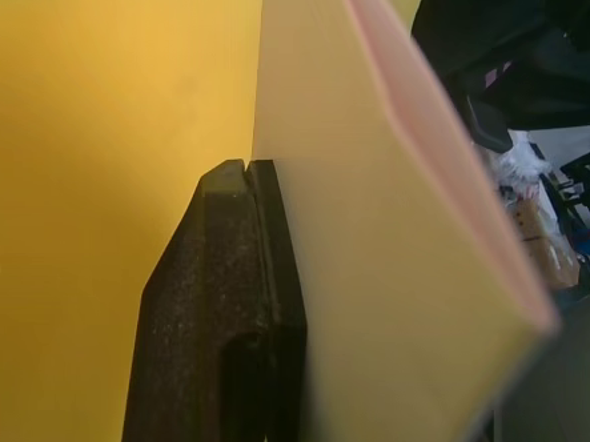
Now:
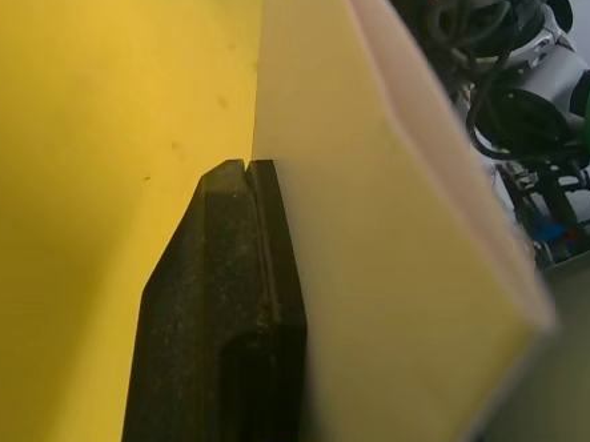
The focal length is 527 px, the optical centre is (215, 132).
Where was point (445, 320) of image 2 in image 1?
on the gripper
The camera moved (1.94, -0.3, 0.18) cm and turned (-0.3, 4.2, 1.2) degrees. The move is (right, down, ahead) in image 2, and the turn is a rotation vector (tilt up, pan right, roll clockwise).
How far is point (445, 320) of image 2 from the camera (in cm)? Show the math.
Same point in image 1: it moves with the camera, so can't triangulate
Estimated depth: about 4.1 cm
